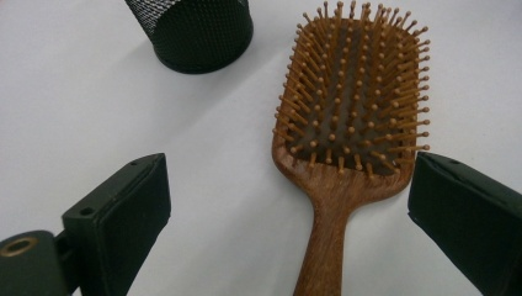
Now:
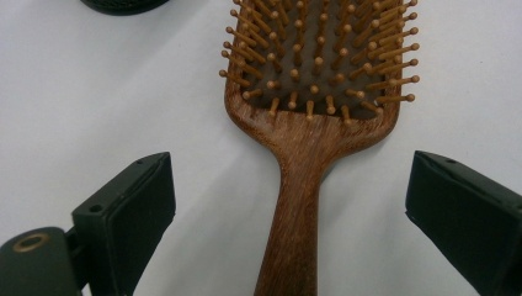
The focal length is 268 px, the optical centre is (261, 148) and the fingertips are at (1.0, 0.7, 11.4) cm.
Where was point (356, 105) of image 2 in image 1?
[378, 164]
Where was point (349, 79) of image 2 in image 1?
[373, 143]
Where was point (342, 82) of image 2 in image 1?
[368, 145]
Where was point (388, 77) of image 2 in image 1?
[404, 142]
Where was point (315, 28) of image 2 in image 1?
[349, 103]
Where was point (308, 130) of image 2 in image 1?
[338, 180]
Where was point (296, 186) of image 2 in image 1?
[327, 225]
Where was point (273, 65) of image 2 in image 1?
[314, 128]
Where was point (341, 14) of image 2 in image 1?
[368, 93]
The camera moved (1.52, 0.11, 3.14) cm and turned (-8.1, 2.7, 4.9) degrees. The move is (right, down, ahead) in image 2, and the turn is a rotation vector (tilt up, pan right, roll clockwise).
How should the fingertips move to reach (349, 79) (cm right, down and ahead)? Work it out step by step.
Match in image 1: (373, 143)
Lens distortion: small
With the camera's turn undone = (373, 143) rotated by (8.1, -2.7, -4.9) degrees = (358, 96)
Shift in y = 96 − 79 = 17 px
Pixels from centre = 96 − 148 = -52 px
Depth = (focal length × move down − pixels from centre × move ahead) / shift = (268 × 0.11 − (-52) × 3.14) / 17 = (29.48 − (-163.28)) / 17 = 192.76 / 17 = 11.3 cm
Right of the camera = (x − centre x) × depth / focal length = (349 − 261) × 11.3 / 268 = 3.7 cm
Down from the camera = (y − centre y) × depth / focal length = (79 − 148) × 11.3 / 268 = -2.9 cm
Offset = (right, down, depth) − fingertips = (3.7, -2.9, 11.3) − (1.0, 0.7, 11.4) = (2.7, -3.6, -0.1) cm
Between the fingers? no
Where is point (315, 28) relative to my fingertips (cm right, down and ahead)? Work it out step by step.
Match in image 1: (349, 103)
Lens distortion: small
With the camera's turn undone = (349, 103) rotated by (8.1, -2.7, -4.9) degrees = (332, 57)
Shift in y = 57 − 28 = 29 px
Pixels from centre = 57 − 148 = -91 px
Depth = (focal length × move down − pixels from centre × move ahead) / shift = (268 × 0.11 − (-91) × 3.14) / 29 = (29.48 − (-285.74)) / 29 = 315.22 / 29 = 10.9 cm
Right of the camera = (x − centre x) × depth / focal length = (315 − 261) × 10.9 / 268 = 2.2 cm
Down from the camera = (y − centre y) × depth / focal length = (28 − 148) × 10.9 / 268 = -4.9 cm
Offset = (right, down, depth) − fingertips = (2.2, -4.9, 10.9) − (1.0, 0.7, 11.4) = (1.2, -5.6, -0.5) cm
Between the fingers? no
